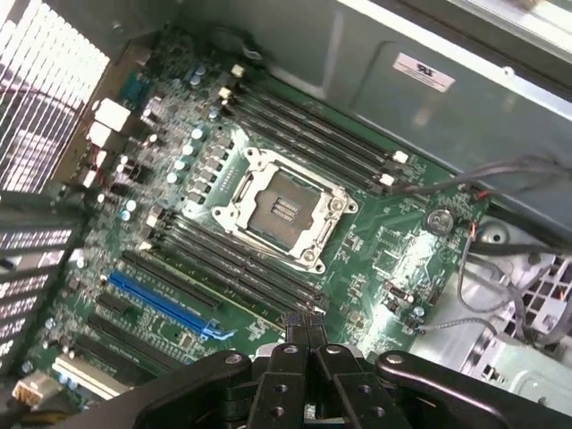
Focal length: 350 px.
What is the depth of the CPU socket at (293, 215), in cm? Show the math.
True size: about 8.5 cm
Opposite edges: (238, 186), (330, 235)
Size in the image = sqrt((330 - 238)^2 + (235 - 186)^2) = 104 px
Depth = focal length * true size / size in the image = 350 * 8.5 / 104 = 28.6 cm
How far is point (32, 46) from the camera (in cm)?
19.8
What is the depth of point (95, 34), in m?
0.231
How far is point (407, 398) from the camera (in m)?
0.096
